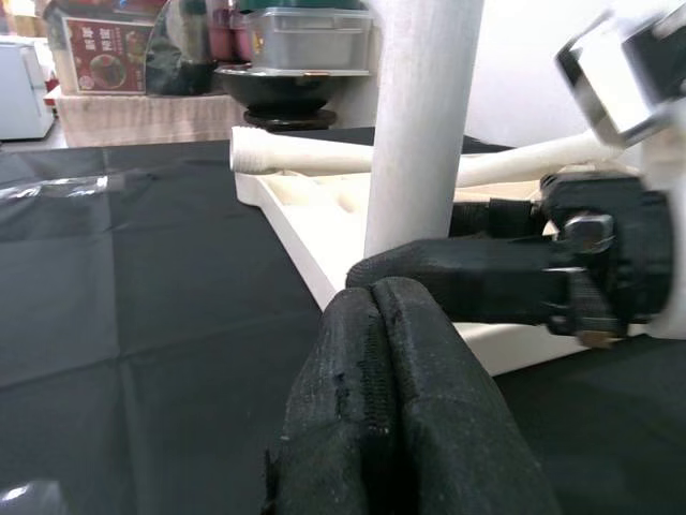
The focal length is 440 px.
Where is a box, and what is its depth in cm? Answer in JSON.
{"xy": [313, 40], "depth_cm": 93.0}
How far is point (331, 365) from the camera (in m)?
0.066
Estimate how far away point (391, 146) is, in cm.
16.0
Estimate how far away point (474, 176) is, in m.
0.445
